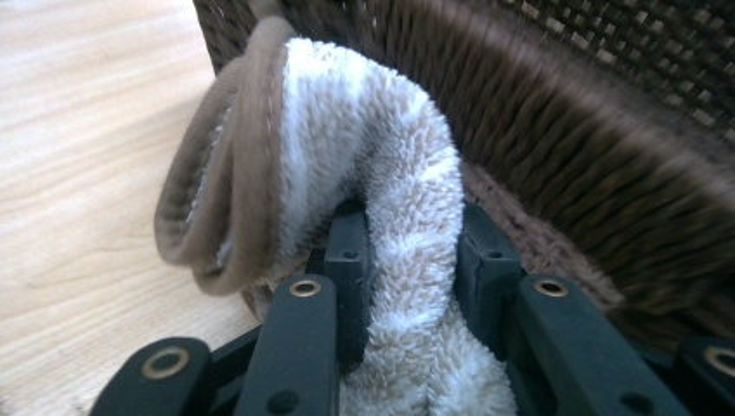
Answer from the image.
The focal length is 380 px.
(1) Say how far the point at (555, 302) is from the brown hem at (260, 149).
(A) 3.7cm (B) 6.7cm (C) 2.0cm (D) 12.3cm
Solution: B
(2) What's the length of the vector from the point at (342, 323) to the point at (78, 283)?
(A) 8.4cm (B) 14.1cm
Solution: B
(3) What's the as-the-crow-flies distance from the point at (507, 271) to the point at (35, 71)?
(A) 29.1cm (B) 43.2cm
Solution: A
